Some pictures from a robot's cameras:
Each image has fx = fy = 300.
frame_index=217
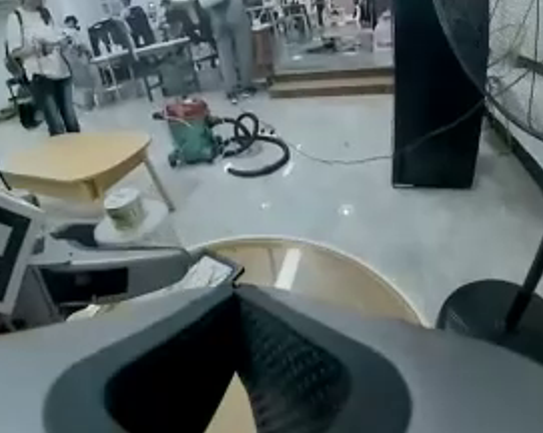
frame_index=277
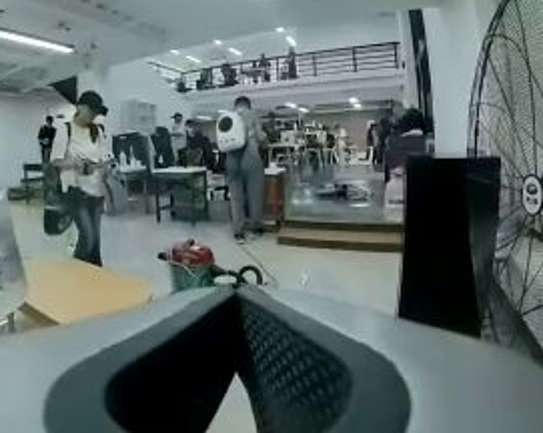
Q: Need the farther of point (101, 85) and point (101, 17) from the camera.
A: It's point (101, 85).
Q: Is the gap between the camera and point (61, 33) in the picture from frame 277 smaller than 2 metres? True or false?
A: False.
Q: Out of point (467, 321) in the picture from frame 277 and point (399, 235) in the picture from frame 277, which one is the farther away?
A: It's point (399, 235) in the picture from frame 277.
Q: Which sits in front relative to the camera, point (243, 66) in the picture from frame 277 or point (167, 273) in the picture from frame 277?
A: Going with point (167, 273) in the picture from frame 277.
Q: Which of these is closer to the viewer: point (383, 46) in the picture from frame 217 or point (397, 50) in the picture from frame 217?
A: Point (397, 50) in the picture from frame 217.
